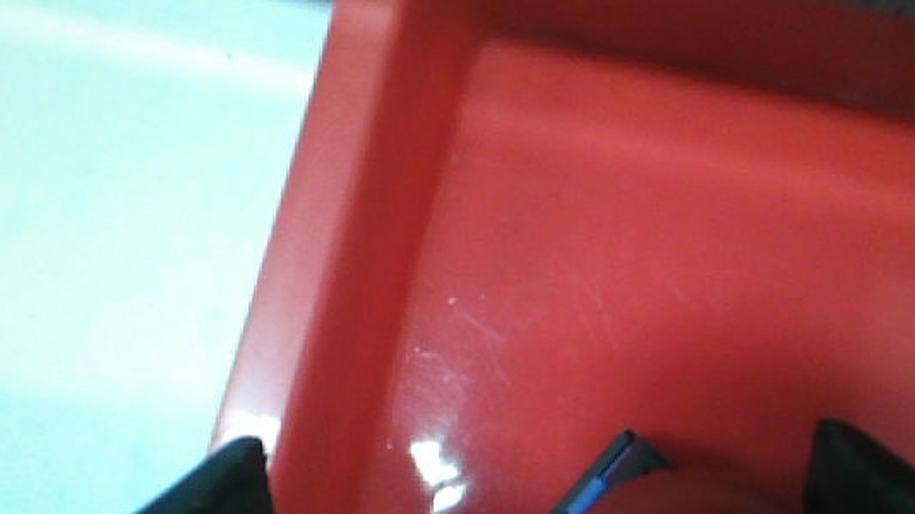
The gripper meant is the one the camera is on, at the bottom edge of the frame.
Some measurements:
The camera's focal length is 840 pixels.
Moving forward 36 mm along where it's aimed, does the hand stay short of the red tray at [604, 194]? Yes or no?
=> Yes
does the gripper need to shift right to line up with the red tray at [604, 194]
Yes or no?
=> Yes
